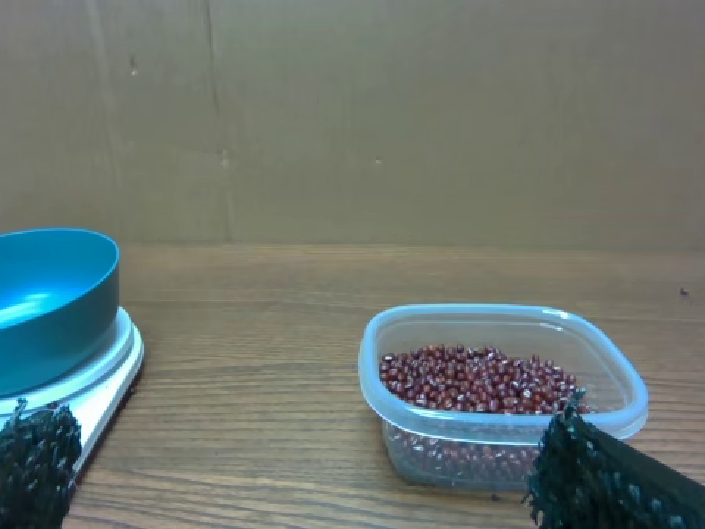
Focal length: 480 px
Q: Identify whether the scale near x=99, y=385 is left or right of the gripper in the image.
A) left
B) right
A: A) left
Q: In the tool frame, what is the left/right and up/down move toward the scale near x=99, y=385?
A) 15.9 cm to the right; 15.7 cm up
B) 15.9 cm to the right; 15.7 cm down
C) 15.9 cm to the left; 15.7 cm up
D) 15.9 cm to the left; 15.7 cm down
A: D) 15.9 cm to the left; 15.7 cm down
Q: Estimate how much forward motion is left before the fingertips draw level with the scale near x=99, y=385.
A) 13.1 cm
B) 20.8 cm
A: B) 20.8 cm
